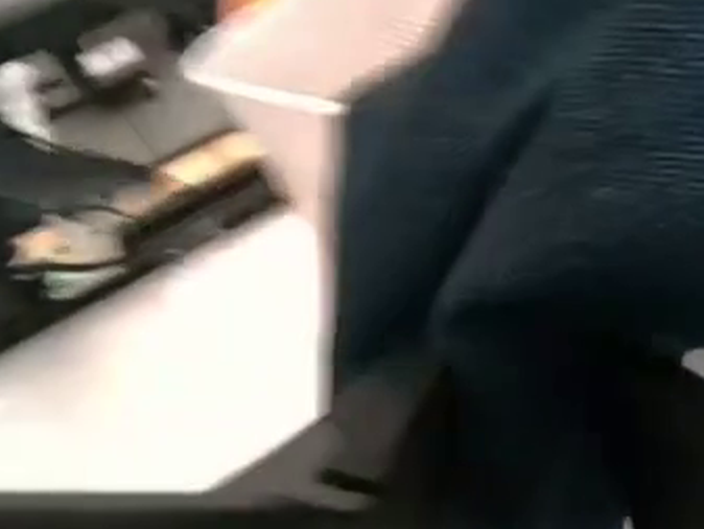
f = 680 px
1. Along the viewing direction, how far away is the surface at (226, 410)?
42.2 cm.
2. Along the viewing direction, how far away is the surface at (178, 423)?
42.9 cm.
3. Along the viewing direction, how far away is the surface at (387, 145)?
11.3 cm.
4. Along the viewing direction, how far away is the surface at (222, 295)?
51.5 cm.
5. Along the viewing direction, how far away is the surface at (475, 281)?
9.1 cm.
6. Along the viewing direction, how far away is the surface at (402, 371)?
8.9 cm.
